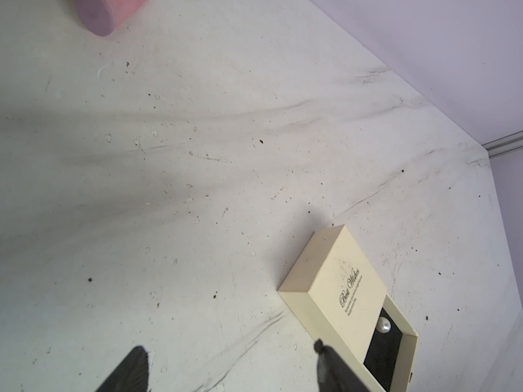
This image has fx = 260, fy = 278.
how much to nudge the hand left or right for the box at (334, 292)
Tell me briefly.
Should be 3.2 inches to the right.

How much further along its pointing direction must the tool tip go to reach the level of the box? Tell me briefly.
4.0 inches in the pointing direction.

